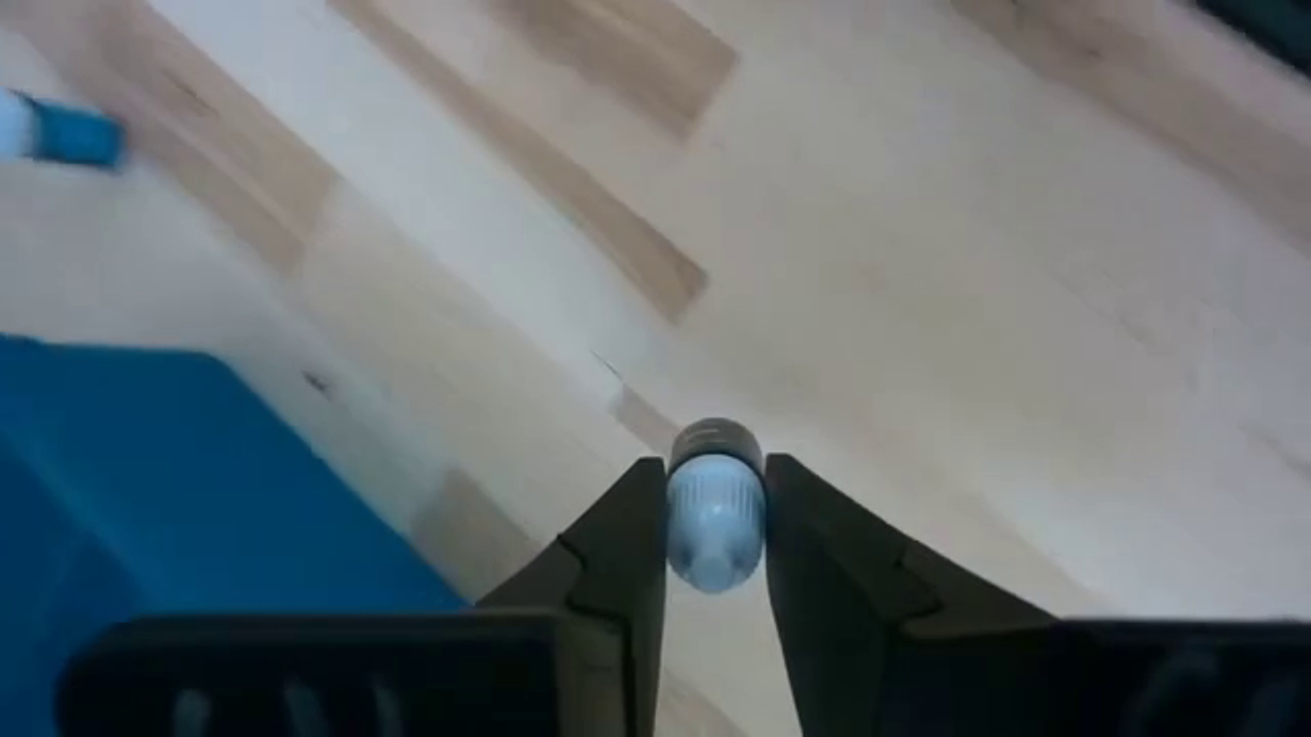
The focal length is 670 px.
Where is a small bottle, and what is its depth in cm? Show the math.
Pixel: (56, 134)
Endpoints: (57, 160), (63, 105)
Size in pixels = sqrt((63 - 57)**2 + (160 - 105)**2) = 55 px
Actual size ~ 1.5 cm
Depth = focal length * actual size / size in pixels = 670 * 1.5 / 55 = 18.3 cm
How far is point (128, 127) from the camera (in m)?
0.200
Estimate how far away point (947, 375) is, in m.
0.143
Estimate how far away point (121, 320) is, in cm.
21.3
